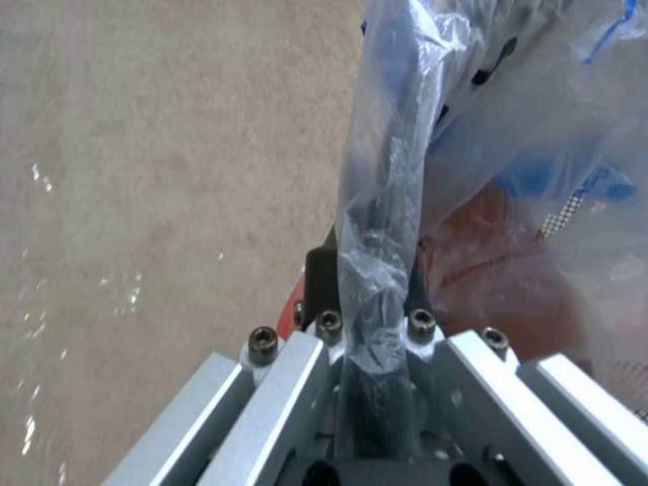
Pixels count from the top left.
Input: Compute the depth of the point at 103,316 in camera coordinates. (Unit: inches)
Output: 16.1
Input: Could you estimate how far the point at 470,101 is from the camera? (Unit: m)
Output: 0.145
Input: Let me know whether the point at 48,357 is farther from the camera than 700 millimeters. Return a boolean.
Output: false
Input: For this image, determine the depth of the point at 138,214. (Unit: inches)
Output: 18.4
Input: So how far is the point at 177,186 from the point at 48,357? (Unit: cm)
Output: 22.7
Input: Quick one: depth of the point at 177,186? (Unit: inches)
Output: 19.7
